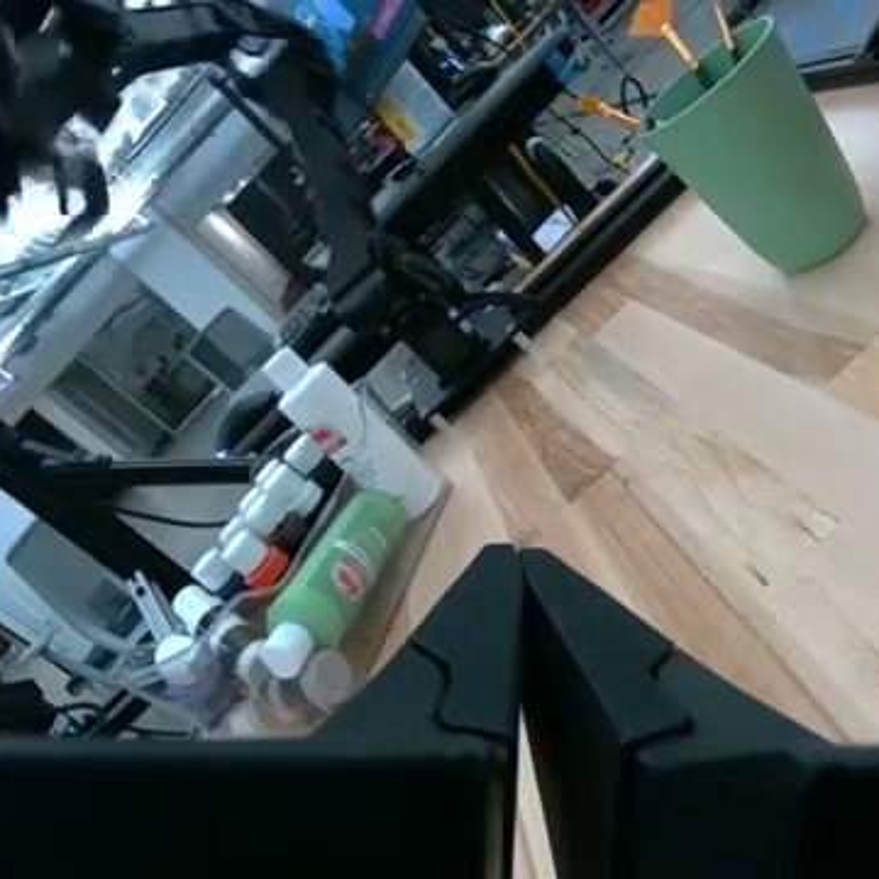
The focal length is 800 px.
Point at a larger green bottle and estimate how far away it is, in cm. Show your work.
Location: (311, 614)
Endpoints: (299, 566), (363, 603)
Span in pixels = √((363 - 299)² + (603 - 566)²) = 74 px
Physical span ≈ 5.1 cm
Distance = focal length × physical span / span in pixels = 800 × 5.1 / 74 = 55.1 cm
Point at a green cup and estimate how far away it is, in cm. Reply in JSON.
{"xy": [741, 135], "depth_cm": 40.7}
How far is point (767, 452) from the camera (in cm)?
37.5
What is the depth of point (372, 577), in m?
0.57
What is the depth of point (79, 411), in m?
4.78
